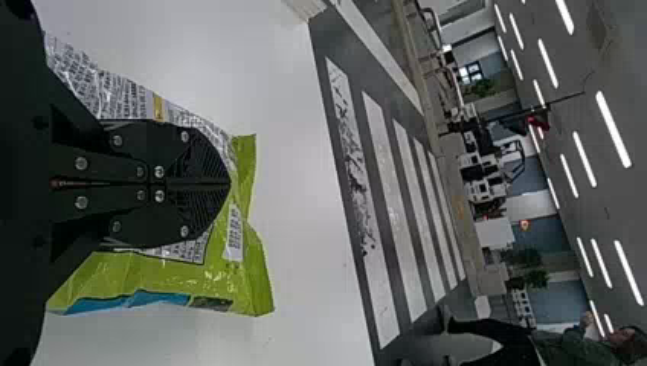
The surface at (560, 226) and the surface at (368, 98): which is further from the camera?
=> the surface at (560, 226)
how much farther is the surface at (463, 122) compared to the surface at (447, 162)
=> 4.1 ft
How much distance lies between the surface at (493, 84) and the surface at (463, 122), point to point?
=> 21.7 ft
